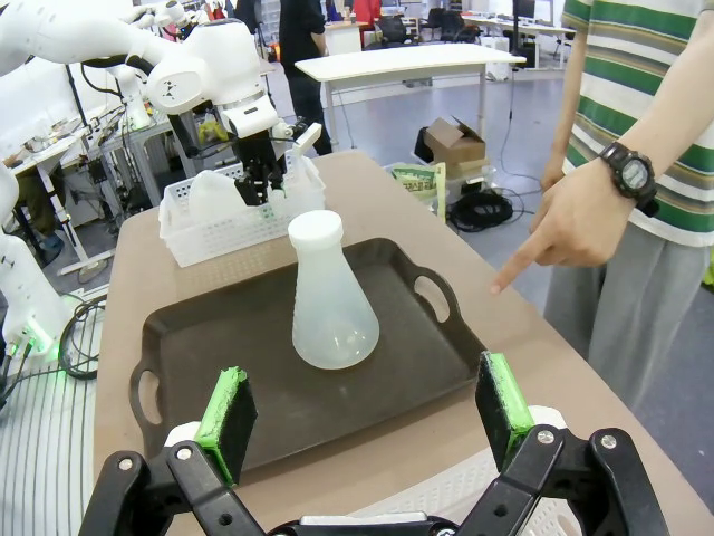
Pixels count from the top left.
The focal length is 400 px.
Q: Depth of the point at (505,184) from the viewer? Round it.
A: approx. 103 inches
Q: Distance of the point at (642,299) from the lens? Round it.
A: approx. 24 inches
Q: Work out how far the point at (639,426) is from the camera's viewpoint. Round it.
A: approx. 14 inches
